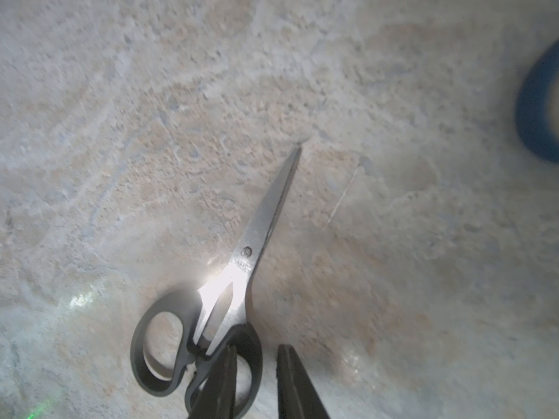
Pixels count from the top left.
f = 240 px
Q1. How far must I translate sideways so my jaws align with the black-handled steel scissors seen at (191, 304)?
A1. 2.8 cm left

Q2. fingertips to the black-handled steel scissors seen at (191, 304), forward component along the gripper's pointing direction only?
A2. About 0.8 cm

